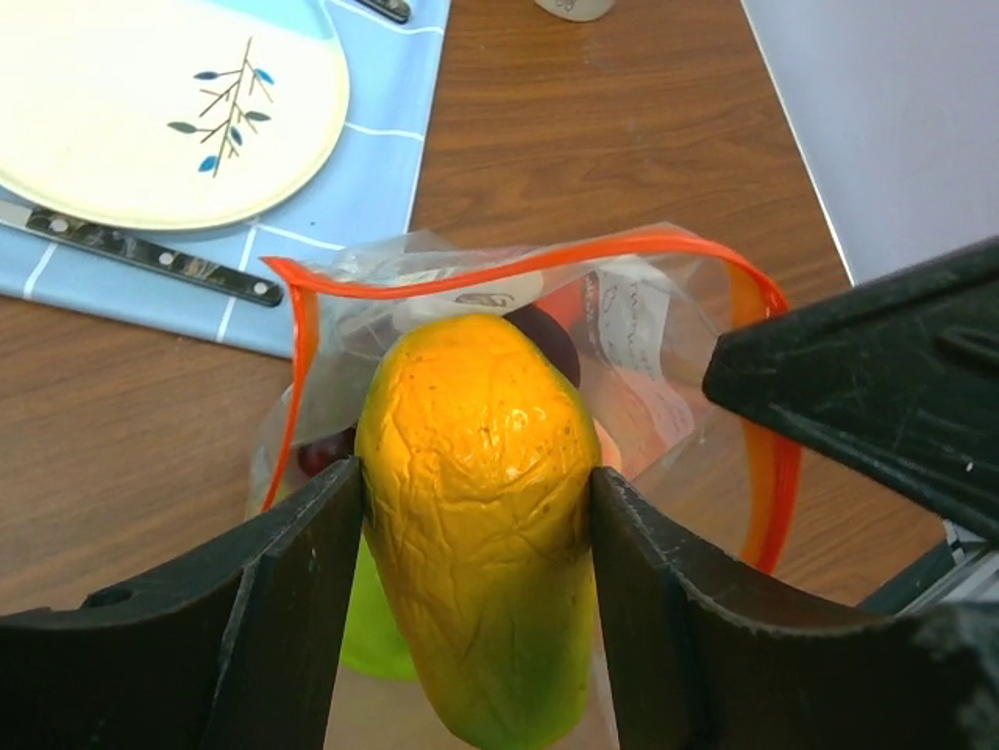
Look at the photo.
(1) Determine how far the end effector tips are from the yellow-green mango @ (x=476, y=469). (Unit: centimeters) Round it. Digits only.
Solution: 2
